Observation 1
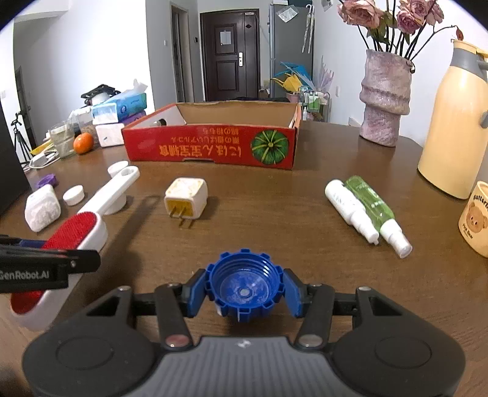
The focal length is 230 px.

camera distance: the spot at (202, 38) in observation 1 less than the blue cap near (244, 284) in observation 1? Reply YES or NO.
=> NO
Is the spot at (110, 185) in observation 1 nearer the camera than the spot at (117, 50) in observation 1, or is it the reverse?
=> Between the spot at (110, 185) in observation 1 and the spot at (117, 50) in observation 1, the one closer to the camera is the spot at (110, 185) in observation 1.
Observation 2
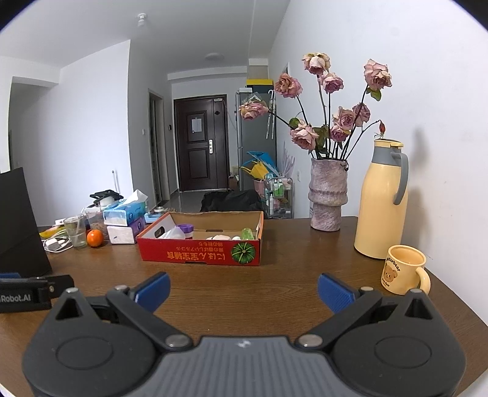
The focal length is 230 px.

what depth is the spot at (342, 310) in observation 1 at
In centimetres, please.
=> The depth at the spot at (342, 310) in observation 1 is 8.7 cm.
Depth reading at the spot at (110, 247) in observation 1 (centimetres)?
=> The distance from the camera to the spot at (110, 247) in observation 1 is 23.4 cm.
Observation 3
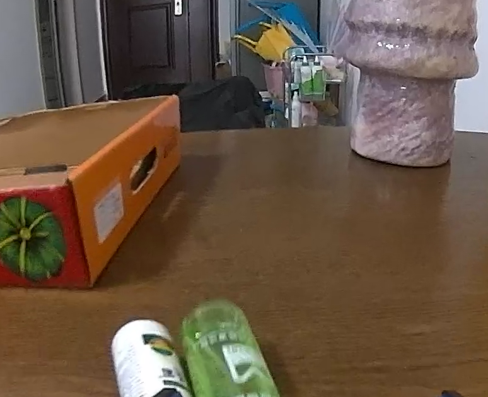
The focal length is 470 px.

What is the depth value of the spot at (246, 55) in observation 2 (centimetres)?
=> The depth of the spot at (246, 55) in observation 2 is 337.9 cm.
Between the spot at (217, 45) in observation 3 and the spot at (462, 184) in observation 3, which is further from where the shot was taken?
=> Depth comparison of the spot at (462, 184) in observation 3 and the spot at (217, 45) in observation 3: the farther is the spot at (217, 45) in observation 3.
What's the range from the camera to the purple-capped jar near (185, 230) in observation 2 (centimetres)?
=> Relative to the camera, the purple-capped jar near (185, 230) in observation 2 sits at a depth of 64.3 cm.
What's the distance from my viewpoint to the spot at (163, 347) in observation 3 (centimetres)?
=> The distance from the camera to the spot at (163, 347) in observation 3 is 19.3 cm.
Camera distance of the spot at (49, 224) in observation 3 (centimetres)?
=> Looking through the camera, the spot at (49, 224) in observation 3 is about 26.3 cm away.
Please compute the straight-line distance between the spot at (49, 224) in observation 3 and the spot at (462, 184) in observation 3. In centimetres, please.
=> The 3D distance between the spot at (49, 224) in observation 3 and the spot at (462, 184) in observation 3 comes to 35.5 cm.
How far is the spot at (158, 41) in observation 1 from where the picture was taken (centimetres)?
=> The photo places the spot at (158, 41) in observation 1 at a depth of 218.1 cm.
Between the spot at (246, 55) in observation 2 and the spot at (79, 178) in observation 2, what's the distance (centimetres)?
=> The direct distance between the spot at (246, 55) in observation 2 and the spot at (79, 178) in observation 2 works out to 352.9 cm.
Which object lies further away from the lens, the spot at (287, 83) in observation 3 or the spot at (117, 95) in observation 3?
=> Comparing the spot at (117, 95) in observation 3 and the spot at (287, 83) in observation 3, the more distant object is the spot at (117, 95) in observation 3.
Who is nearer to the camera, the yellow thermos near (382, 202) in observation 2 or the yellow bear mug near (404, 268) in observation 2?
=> Of the yellow thermos near (382, 202) in observation 2 and the yellow bear mug near (404, 268) in observation 2, the lower depth value goes to the yellow bear mug.
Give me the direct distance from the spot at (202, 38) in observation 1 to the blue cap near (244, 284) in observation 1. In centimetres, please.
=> Going straight from the spot at (202, 38) in observation 1 to the blue cap near (244, 284) in observation 1 covers 513.1 cm.
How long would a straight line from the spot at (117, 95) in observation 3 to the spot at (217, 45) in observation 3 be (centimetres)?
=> The direct distance between the spot at (117, 95) in observation 3 and the spot at (217, 45) in observation 3 works out to 115.0 cm.
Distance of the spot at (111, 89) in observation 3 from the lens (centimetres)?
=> The spot at (111, 89) in observation 3 sits 479.4 cm from the camera.
